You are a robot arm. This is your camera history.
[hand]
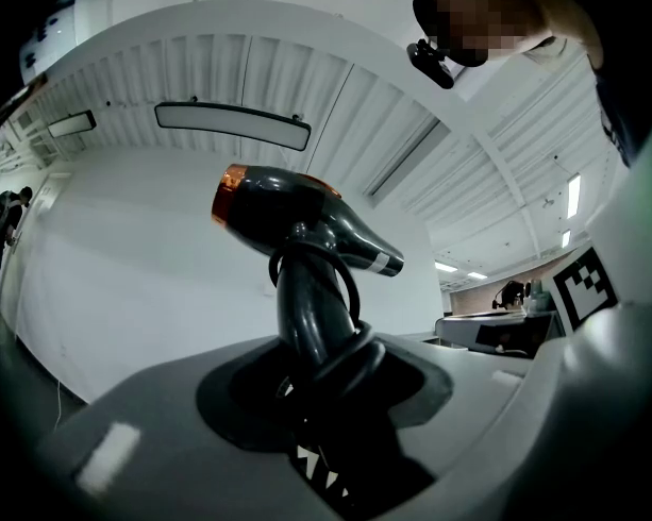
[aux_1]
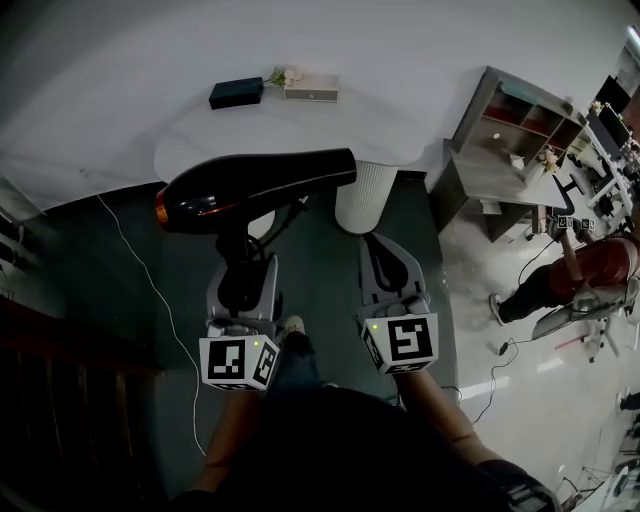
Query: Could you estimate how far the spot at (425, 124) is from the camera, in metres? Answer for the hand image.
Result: 1.025
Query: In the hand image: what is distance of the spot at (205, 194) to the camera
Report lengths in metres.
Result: 1.108
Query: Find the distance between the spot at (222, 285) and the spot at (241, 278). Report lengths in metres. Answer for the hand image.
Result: 0.136
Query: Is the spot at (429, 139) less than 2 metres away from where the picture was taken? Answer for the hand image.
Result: Yes.
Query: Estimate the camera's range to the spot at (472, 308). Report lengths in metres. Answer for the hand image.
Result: 4.598
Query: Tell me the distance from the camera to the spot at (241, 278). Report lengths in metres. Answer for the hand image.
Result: 1.013
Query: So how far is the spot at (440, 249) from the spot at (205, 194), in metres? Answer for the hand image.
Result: 3.935
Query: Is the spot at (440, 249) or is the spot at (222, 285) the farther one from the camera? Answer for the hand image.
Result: spot at (440, 249)
